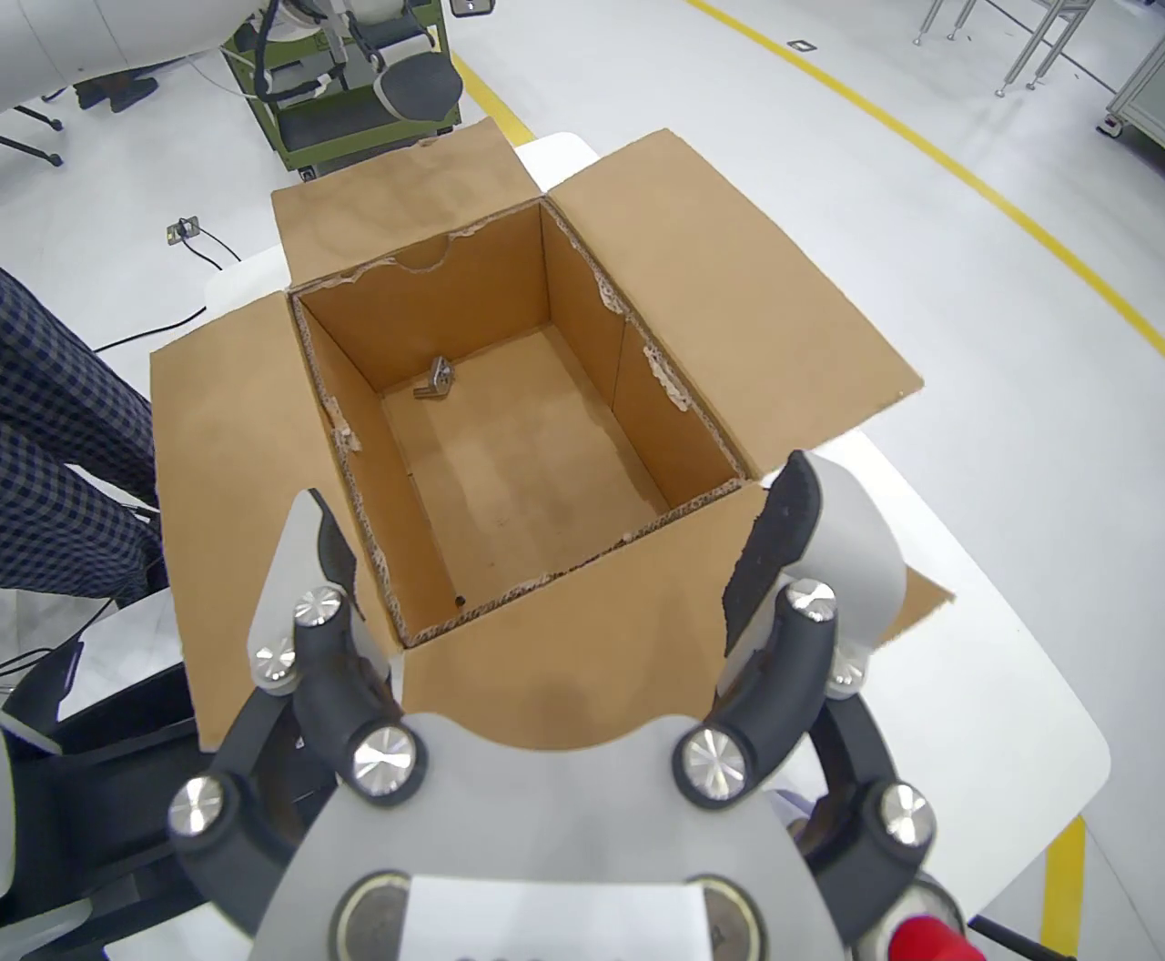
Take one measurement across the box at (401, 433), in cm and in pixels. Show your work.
True size ≈ 45.8 cm
Endpoints: (155, 433), (835, 435)
Size in the image = √((835 - 155)² + (435 - 433)²) = 680 px
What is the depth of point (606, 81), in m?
1.831
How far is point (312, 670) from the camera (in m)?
0.073
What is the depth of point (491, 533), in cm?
41.8
